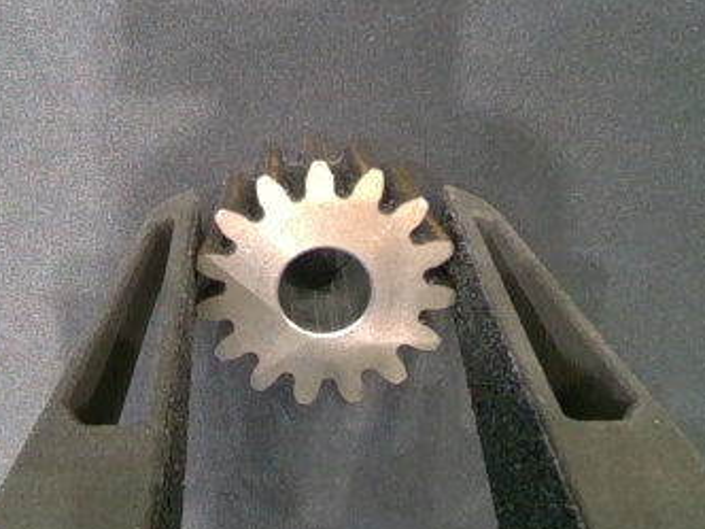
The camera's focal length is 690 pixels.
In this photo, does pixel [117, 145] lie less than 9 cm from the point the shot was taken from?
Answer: no
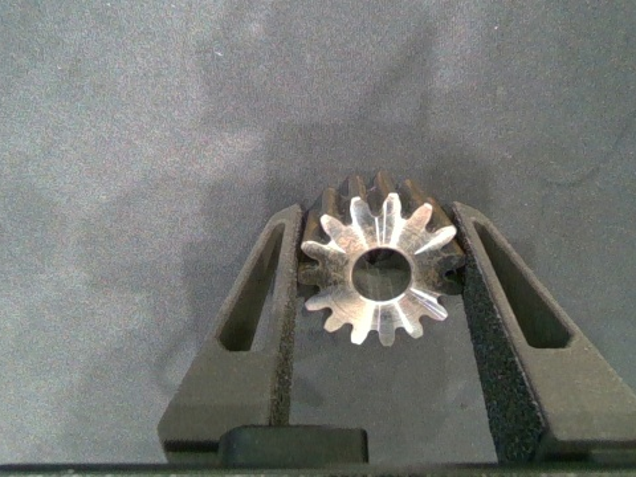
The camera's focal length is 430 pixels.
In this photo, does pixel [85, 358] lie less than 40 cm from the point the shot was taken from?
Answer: yes
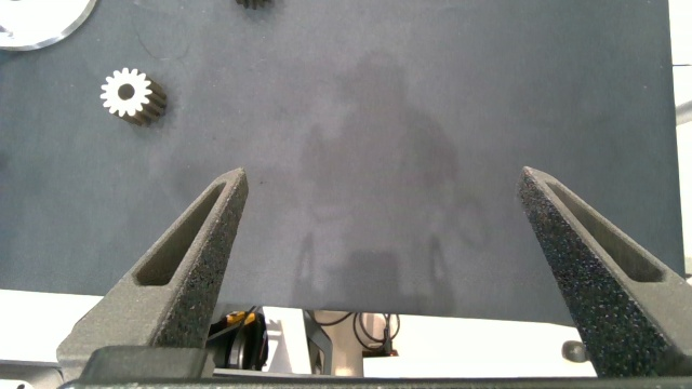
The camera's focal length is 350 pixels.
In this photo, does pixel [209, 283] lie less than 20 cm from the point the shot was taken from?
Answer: yes
